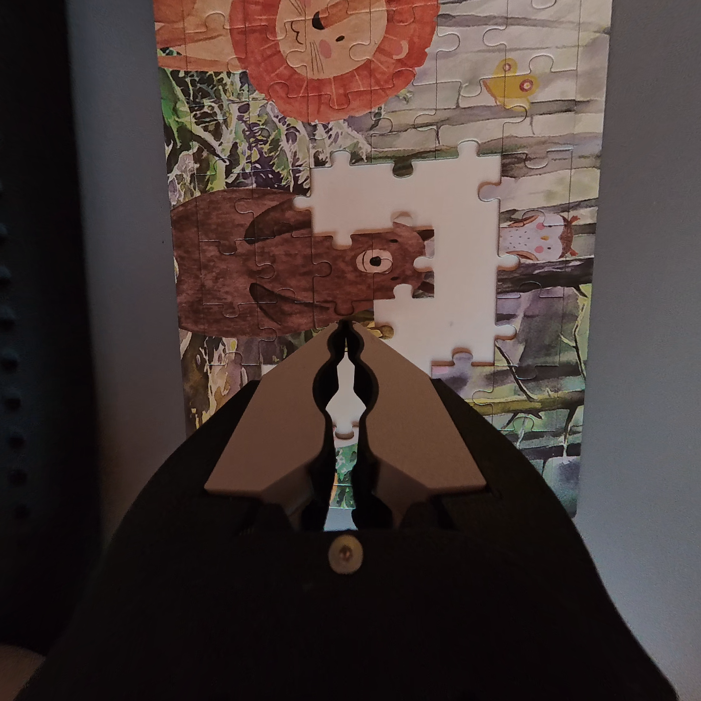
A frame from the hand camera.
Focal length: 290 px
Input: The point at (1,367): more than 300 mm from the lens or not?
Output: No.
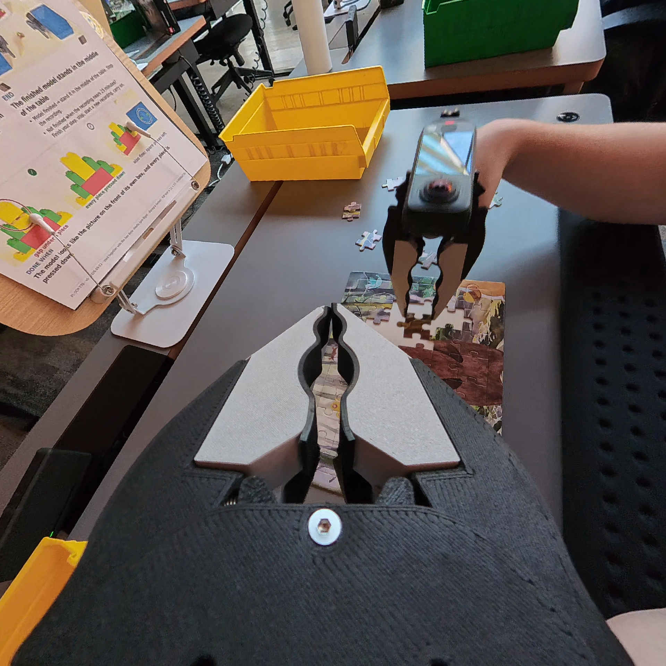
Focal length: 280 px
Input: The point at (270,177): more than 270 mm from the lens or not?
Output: Yes.
